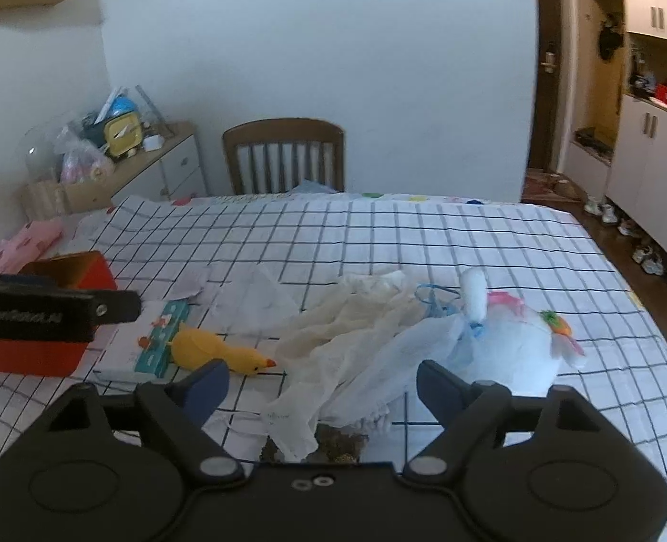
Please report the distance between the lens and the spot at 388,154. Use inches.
49.9
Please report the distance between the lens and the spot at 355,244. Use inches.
20.1
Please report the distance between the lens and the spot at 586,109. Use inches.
88.0
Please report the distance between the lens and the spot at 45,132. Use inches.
26.9
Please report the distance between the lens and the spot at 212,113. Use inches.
46.6
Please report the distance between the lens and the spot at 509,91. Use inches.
42.4
